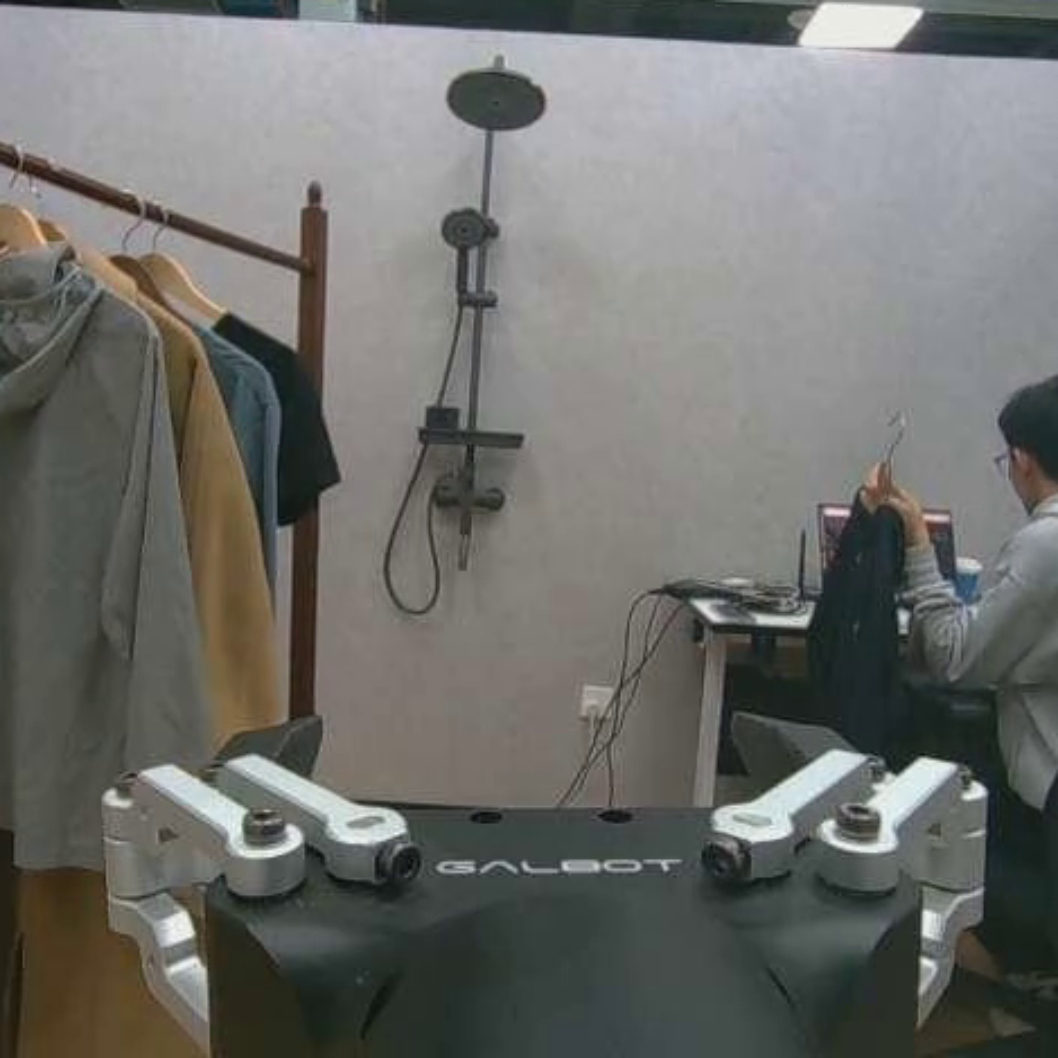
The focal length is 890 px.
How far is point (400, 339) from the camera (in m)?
2.446
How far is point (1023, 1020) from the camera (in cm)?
174.9
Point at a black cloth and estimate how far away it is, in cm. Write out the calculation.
Position in the image: (307, 459)
Edges: (255, 328), (314, 504)
Apparent size = √((314 - 255)² + (504 - 328)²) = 186 px
Physical size ≈ 25.5 cm
Distance from the camera = focal length × physical size / apparent size = 890 × 25.5 / 186 = 122.0 cm
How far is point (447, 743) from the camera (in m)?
2.556
